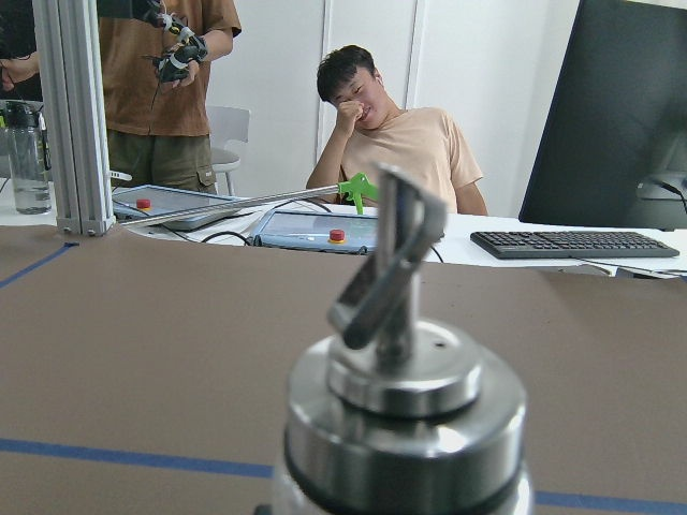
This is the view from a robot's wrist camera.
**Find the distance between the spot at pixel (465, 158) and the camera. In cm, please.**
Its depth is about 166.2 cm.

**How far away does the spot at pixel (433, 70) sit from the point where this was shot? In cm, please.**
Depth: 238.1 cm.

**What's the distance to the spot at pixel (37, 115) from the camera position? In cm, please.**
The spot at pixel (37, 115) sits about 105.4 cm away.

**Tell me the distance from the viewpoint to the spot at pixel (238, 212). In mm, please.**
1192 mm from the camera.

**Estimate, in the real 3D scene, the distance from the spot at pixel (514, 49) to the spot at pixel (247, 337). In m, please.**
Around 2.334 m, point to point.

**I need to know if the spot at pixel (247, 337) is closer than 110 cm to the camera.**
yes

